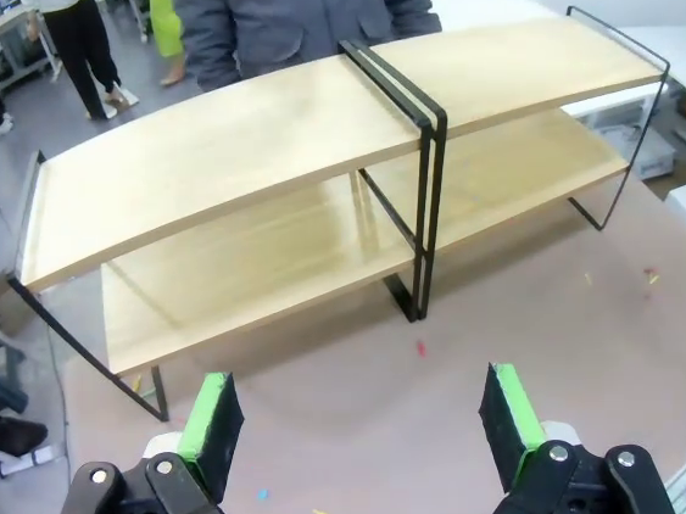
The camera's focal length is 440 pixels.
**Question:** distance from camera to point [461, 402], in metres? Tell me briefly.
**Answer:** Depth: 0.57 m.

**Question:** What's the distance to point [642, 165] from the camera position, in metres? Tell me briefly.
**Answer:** Around 1.71 m.

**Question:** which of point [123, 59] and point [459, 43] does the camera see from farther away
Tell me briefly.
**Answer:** Point [123, 59] is further.

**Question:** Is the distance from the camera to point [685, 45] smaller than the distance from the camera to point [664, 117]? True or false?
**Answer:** True.

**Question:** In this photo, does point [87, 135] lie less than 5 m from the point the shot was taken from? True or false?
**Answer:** True.

